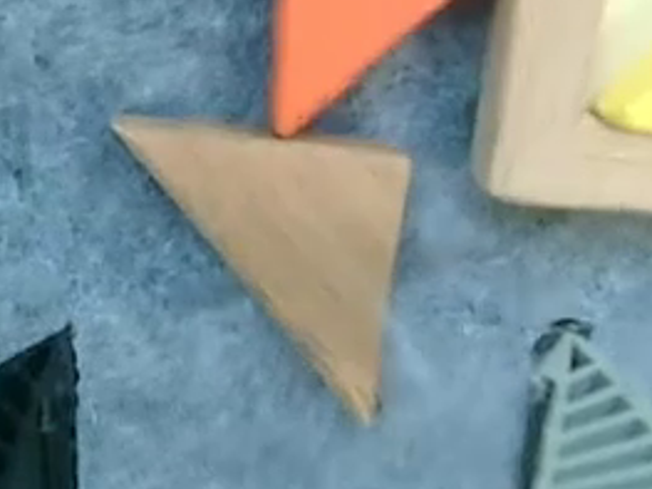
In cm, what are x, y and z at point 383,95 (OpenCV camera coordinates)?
(0.7, -1.8, 13.4)

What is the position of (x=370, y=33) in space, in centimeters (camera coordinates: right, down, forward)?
(0.5, -2.3, 12.3)

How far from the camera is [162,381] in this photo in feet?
0.473

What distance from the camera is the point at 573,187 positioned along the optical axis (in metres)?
0.131

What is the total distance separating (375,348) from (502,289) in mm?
17

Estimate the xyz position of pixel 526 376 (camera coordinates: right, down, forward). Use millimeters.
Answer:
(25, 17, 149)

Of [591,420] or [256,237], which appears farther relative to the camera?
[256,237]

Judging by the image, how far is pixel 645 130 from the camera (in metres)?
0.129

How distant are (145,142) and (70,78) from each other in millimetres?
12

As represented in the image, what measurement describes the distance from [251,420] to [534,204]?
0.045m

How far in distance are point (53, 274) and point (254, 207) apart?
27 mm

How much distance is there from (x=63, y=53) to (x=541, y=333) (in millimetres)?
69

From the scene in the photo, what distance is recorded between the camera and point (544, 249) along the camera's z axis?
0.469 ft

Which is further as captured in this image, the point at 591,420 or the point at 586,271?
the point at 586,271

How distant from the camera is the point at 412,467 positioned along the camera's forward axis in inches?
5.99

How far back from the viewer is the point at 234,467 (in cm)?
14.9

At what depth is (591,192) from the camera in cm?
13.1

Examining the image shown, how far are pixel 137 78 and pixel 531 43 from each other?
0.044 m

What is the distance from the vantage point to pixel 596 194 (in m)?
0.132

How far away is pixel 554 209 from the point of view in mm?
141

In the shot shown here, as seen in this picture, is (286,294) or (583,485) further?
(286,294)
